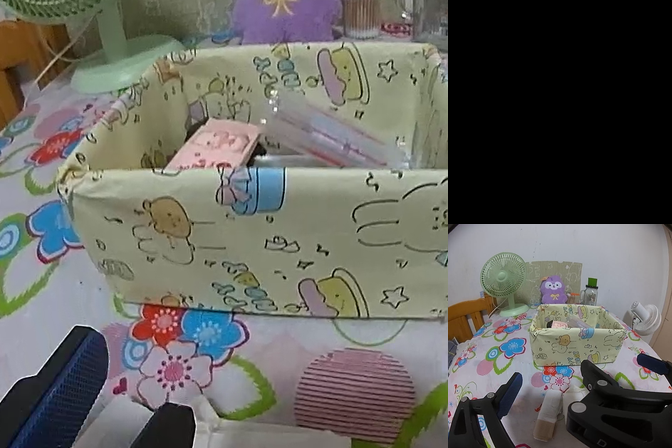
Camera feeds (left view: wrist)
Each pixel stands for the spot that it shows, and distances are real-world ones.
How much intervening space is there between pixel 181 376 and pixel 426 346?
0.127 meters

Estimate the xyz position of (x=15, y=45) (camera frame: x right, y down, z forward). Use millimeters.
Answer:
(-374, -305, 661)

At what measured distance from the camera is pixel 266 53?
0.919ft

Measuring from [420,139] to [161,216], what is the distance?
17.1 cm

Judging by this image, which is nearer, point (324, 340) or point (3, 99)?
point (324, 340)

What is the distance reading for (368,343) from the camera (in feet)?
0.689

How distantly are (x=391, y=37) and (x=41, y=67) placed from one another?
0.567 meters

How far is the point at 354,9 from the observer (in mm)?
513

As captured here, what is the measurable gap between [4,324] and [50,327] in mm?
41

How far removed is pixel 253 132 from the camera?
275 mm

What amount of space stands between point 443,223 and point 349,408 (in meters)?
0.096

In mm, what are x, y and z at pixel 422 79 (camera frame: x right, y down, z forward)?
(127, -94, 252)

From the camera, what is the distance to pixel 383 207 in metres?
0.162

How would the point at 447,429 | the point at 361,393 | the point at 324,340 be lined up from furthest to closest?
the point at 324,340
the point at 361,393
the point at 447,429

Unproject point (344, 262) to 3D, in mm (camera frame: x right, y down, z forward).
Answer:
(53, 17, 191)

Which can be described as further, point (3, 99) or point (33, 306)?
point (3, 99)

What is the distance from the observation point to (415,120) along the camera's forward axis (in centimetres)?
27.5

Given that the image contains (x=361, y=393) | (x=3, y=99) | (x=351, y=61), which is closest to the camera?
(x=361, y=393)

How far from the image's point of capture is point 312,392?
19.8 cm

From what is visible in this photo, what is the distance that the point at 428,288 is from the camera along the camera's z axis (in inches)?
7.51

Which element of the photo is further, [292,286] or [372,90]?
[372,90]

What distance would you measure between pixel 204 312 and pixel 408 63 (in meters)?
0.206

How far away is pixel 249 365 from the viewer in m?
0.215
